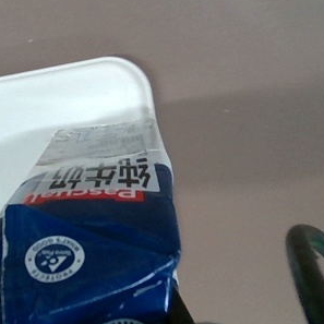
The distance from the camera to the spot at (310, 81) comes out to 36.4 centimetres.
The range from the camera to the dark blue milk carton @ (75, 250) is 14.1 centimetres.
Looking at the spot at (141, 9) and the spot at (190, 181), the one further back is the spot at (190, 181).
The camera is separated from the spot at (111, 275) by 13.4 centimetres.
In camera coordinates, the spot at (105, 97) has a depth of 34.0 centimetres.
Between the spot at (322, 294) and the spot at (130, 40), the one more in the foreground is the spot at (322, 294).
